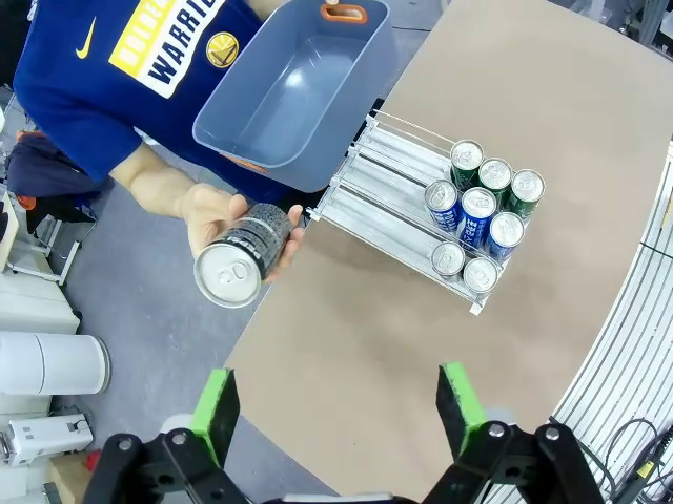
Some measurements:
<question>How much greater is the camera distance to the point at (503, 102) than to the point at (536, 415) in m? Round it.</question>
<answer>0.1</answer>
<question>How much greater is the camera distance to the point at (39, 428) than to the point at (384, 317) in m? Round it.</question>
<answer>0.9</answer>
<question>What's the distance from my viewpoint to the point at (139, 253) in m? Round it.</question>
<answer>2.1</answer>
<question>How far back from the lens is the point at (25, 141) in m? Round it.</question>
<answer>1.6</answer>
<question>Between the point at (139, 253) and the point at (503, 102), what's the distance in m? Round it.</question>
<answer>2.1</answer>
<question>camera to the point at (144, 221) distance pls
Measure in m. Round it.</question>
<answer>2.1</answer>
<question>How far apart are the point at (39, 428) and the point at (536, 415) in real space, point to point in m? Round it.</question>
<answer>2.4</answer>
